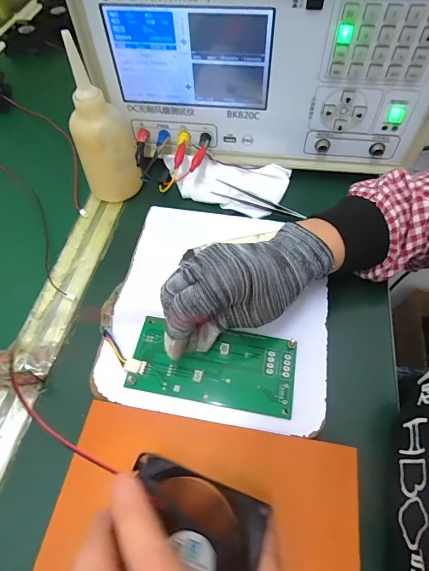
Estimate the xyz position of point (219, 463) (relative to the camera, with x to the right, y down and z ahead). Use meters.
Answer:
(0.003, 0.124, 0.243)

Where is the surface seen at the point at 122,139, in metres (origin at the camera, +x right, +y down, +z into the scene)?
(-0.097, -0.154, 0.370)

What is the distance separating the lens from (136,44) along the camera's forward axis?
13.41 inches

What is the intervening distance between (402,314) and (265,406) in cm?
85.6

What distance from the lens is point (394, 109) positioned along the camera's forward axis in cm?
34.9

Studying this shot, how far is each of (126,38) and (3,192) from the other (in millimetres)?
297

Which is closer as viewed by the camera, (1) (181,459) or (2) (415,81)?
(1) (181,459)

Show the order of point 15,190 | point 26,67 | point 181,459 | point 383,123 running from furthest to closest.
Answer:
point 26,67 → point 15,190 → point 383,123 → point 181,459

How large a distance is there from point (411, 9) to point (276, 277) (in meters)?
0.245

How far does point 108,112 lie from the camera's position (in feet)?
1.152

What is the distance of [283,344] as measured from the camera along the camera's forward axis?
0.302 metres

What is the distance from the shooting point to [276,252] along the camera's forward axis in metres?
0.271

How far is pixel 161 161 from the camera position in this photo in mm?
431

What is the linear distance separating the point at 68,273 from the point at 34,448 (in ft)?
0.552

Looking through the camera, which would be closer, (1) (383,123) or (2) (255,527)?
(2) (255,527)

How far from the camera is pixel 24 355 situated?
313 millimetres

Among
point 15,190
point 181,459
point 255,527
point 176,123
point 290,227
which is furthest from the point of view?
point 15,190

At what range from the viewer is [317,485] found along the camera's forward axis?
0.773ft

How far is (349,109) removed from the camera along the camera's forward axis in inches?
14.03

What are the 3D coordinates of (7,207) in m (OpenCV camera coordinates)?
(-0.304, -0.115, 0.515)

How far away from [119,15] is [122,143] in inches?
4.35

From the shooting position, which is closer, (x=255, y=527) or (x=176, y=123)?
(x=255, y=527)

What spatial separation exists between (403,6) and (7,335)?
60.0cm
